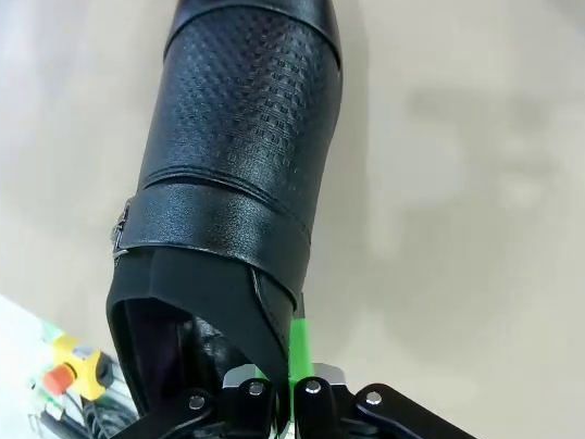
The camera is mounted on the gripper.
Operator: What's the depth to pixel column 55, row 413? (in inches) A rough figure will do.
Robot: 20
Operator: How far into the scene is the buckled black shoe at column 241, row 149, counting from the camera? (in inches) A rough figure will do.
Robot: 5
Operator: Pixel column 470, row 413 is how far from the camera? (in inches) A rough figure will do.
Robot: 9
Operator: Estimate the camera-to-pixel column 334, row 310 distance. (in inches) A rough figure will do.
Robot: 9
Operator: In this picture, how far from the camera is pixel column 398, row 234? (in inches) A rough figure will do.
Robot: 9
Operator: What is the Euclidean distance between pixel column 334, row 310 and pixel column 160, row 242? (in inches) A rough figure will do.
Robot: 6
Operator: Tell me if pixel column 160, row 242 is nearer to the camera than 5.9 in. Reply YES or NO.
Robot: YES
